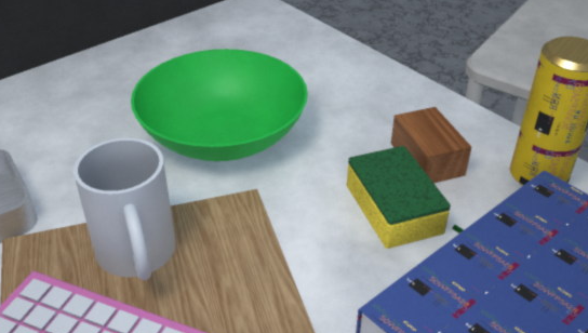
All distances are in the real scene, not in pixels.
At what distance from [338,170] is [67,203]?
248 millimetres

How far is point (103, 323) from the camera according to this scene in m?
0.471

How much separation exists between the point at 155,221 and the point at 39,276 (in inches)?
3.86

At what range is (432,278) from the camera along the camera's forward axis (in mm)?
490

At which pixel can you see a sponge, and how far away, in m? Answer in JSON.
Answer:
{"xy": [397, 197], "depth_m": 0.554}

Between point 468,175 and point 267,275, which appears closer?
point 267,275

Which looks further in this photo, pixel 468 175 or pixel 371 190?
pixel 468 175

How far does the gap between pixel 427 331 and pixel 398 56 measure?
1747 millimetres

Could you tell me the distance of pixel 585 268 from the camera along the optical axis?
498 mm

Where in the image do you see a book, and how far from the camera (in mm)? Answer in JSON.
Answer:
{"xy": [540, 310], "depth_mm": 468}

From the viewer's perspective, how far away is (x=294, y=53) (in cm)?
80.1

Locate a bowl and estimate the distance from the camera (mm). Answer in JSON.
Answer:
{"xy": [219, 103], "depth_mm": 708}

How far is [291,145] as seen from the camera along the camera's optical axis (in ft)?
2.173

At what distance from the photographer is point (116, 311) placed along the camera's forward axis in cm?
48.3

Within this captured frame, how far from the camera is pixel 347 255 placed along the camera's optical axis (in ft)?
1.803

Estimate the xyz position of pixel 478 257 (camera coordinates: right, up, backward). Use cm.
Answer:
(13.8, -6.9, -50.6)

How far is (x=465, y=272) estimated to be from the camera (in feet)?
1.622

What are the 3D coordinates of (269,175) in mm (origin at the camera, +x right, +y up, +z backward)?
(-23, -9, -627)

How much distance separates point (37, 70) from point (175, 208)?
29.9cm
